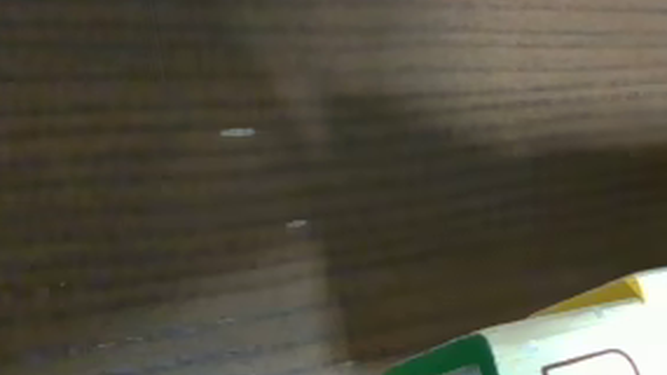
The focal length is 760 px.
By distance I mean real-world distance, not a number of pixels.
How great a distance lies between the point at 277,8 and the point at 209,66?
1.5 centimetres

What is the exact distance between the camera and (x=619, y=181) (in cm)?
15.6

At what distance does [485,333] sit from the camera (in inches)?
3.77

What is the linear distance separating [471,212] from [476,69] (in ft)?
0.089

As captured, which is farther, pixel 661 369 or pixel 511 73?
pixel 511 73

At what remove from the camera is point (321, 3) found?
0.131 m

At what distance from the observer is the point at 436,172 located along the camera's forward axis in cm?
14.0

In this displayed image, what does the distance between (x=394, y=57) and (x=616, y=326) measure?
62 mm

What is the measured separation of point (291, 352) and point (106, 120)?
47mm

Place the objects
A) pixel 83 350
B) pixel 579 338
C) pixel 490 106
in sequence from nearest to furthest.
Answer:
pixel 579 338, pixel 83 350, pixel 490 106

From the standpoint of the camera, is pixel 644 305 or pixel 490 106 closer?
pixel 644 305

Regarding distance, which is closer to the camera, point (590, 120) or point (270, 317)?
point (270, 317)

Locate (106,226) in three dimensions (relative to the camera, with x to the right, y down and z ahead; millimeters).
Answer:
(-33, 6, 120)

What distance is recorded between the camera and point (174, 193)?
0.123 meters

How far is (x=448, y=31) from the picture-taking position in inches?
5.51

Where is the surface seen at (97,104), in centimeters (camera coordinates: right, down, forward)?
(-3.4, -1.2, 11.9)

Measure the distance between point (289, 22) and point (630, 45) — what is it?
0.076m

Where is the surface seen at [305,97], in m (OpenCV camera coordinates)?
(-0.004, -0.015, 0.130)

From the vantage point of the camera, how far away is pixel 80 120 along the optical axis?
0.387ft

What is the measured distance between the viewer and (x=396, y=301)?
0.452 feet

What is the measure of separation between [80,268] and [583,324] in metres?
0.074

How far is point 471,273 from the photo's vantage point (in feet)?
0.470

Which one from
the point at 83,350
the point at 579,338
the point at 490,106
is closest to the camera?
the point at 579,338
